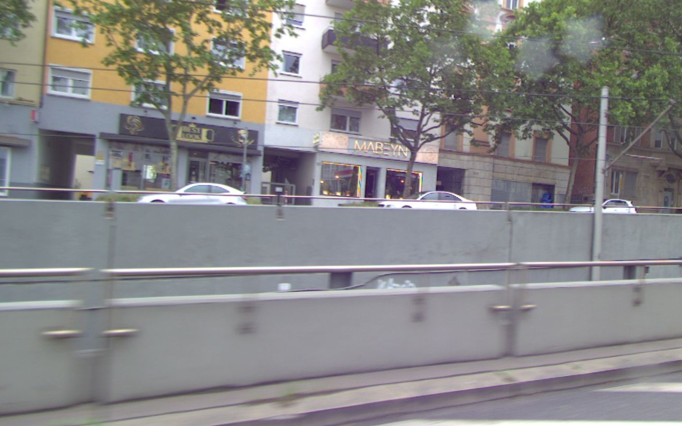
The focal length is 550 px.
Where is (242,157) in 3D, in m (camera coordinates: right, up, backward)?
(-4.45, 2.46, -26.08)

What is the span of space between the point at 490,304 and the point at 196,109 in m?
28.3

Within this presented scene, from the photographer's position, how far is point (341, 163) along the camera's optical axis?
125ft

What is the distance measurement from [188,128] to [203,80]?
5018 mm

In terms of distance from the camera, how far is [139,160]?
34.3m

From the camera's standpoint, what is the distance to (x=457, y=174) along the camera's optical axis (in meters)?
37.4

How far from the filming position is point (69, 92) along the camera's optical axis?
29041 mm

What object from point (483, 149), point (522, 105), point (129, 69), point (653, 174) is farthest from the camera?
point (653, 174)

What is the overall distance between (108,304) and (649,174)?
42.2 m

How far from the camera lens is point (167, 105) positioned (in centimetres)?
2621

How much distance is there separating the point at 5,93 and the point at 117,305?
21568mm

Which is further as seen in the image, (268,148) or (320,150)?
(268,148)

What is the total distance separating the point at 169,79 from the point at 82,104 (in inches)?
171

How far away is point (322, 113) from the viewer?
1303 inches

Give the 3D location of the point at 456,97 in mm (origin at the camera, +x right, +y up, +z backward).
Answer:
(6591, 6291, -30697)

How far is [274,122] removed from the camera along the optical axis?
32.3 m

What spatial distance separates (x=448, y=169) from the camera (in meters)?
38.7

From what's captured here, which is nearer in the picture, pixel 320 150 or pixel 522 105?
pixel 522 105

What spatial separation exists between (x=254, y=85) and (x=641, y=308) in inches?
1121

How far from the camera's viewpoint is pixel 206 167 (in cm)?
3118

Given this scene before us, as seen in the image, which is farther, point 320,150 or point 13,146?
point 320,150

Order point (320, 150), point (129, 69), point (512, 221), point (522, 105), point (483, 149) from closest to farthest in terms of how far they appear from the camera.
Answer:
point (512, 221)
point (129, 69)
point (522, 105)
point (320, 150)
point (483, 149)

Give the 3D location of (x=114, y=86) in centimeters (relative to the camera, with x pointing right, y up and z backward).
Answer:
(-1148, 625, -2971)
